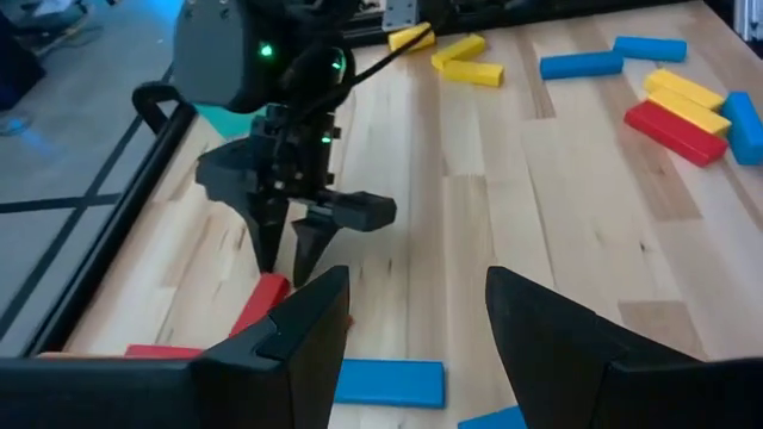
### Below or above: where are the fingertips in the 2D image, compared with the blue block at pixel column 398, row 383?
Above.

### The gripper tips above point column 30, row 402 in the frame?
Yes.

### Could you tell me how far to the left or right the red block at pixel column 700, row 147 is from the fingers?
Right by 28.6 cm.

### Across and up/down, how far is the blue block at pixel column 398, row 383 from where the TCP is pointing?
Left by 0.1 cm, down by 15.0 cm.

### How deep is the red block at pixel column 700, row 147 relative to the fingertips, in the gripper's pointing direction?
26.6 cm.

